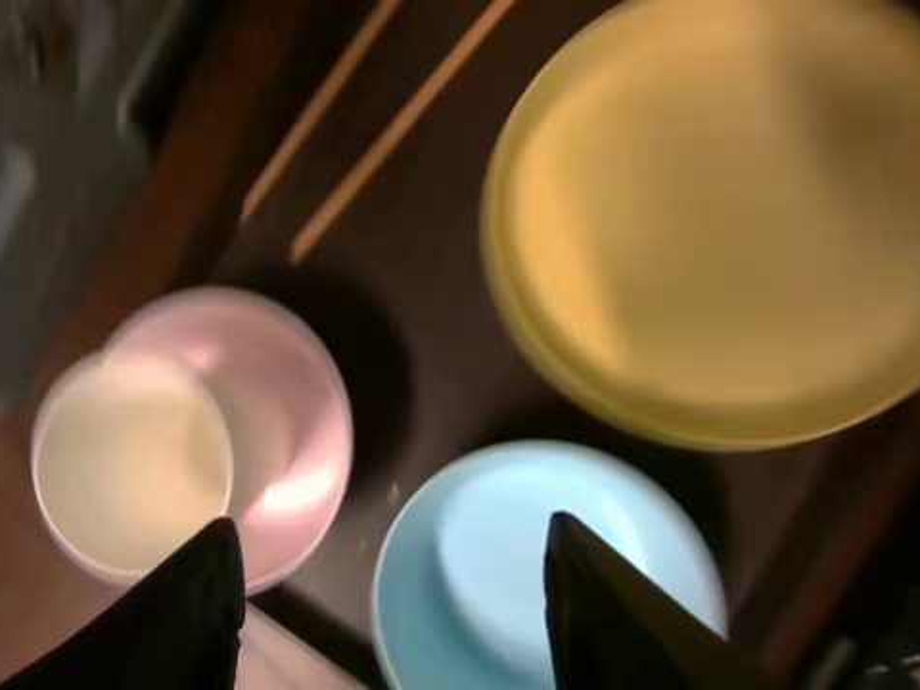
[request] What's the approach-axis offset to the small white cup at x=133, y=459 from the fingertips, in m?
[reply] 0.110 meters or so.
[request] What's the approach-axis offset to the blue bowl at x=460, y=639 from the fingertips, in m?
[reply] 0.115 meters or so.
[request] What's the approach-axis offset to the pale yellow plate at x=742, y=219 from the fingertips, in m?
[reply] 0.184 meters or so.
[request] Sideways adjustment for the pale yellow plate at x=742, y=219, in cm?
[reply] 14.9 centimeters to the right, approximately.
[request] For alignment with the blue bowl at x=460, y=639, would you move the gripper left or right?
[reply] Right, no doubt.
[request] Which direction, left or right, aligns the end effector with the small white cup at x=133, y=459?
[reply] left
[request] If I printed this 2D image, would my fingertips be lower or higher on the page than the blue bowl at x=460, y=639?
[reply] The fingertips are higher in the 2D image.
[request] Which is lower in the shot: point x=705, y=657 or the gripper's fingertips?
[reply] In the shot, point x=705, y=657 appears lower than the gripper's fingertips.
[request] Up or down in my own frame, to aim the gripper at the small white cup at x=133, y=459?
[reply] The gripper should go down.
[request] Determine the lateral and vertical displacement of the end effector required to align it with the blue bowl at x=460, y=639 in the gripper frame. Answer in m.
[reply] Move the gripper 0.033 meters to the right and 0.152 meters down.
